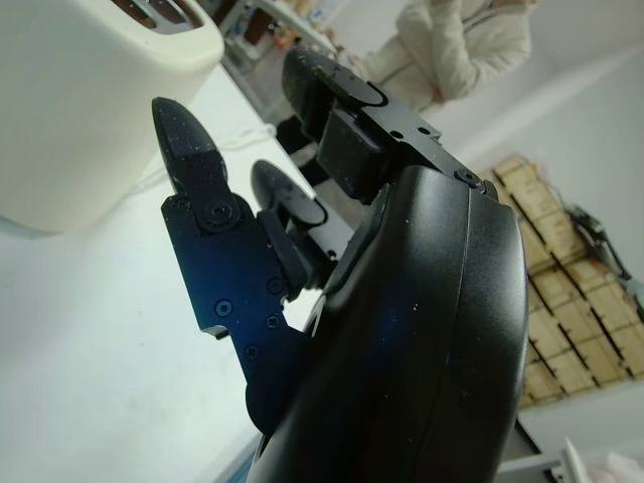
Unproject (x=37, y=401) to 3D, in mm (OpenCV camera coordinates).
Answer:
(-155, 92, 166)

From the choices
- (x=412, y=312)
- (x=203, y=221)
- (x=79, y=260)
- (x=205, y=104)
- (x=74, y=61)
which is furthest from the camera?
(x=205, y=104)

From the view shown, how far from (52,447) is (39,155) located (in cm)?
16.0

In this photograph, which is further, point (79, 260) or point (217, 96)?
point (217, 96)

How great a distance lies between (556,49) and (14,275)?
414.1cm

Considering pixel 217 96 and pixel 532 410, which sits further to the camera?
pixel 532 410

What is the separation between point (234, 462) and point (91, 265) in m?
0.186

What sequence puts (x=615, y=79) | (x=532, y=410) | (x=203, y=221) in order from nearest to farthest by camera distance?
(x=203, y=221) → (x=615, y=79) → (x=532, y=410)

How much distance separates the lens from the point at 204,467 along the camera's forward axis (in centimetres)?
21.5

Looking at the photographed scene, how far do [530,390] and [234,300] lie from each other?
4029mm

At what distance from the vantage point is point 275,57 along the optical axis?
303.8 centimetres

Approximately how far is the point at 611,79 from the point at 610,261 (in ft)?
5.490

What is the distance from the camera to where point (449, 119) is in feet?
10.888

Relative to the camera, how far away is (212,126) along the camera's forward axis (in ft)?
1.475

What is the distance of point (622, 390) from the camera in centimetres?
272.3

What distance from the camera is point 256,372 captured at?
0.069m

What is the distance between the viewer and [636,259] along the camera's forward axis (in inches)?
108.90

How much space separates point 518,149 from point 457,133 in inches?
24.21

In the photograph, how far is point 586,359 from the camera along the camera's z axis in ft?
9.238

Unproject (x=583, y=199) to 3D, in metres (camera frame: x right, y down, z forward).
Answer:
(2.581, -0.365, 2.869)

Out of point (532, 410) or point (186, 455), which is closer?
point (186, 455)

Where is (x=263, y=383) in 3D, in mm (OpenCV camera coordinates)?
(-11, 33, 69)

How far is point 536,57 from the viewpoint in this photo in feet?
9.681
